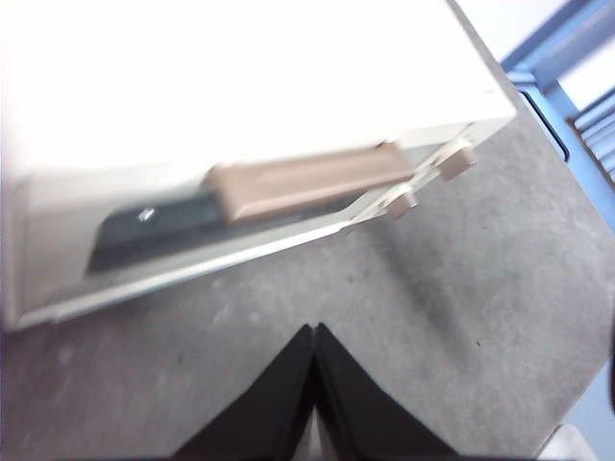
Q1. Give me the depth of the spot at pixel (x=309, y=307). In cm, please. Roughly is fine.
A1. 43 centimeters

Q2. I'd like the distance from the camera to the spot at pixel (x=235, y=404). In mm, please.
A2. 82 millimeters

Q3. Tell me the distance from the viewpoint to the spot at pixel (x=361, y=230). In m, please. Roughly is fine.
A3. 0.51 meters

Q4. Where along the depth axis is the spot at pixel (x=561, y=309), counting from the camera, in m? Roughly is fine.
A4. 0.65 meters

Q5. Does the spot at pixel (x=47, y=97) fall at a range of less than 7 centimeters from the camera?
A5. no

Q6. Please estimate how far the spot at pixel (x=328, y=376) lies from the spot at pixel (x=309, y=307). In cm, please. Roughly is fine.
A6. 34 centimeters

